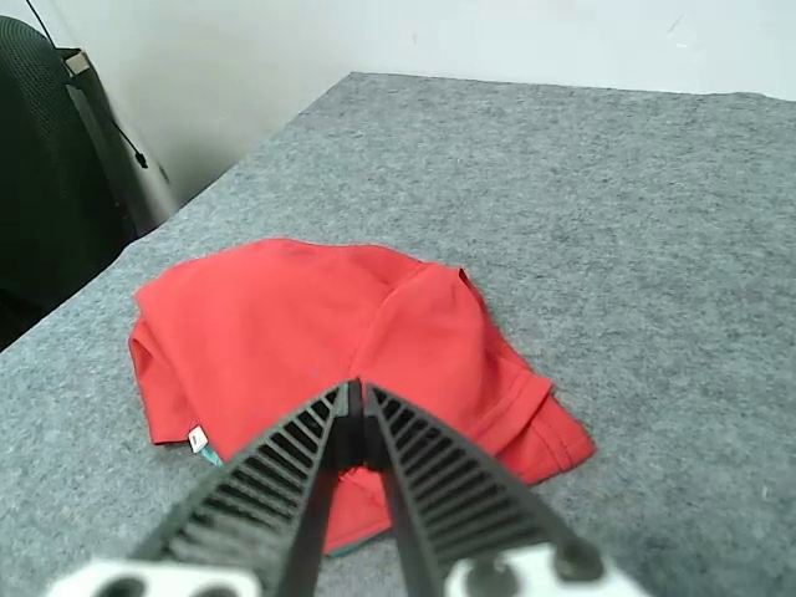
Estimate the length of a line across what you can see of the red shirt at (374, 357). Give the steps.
Real size: about 23.0 cm
Edges: (132, 340), (532, 369)
Size in pixels = sqrt((532 - 132)^2 + (369 - 340)^2) = 401 px
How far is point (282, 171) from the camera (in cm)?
49.2
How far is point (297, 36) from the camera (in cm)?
62.3
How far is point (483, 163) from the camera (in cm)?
43.5
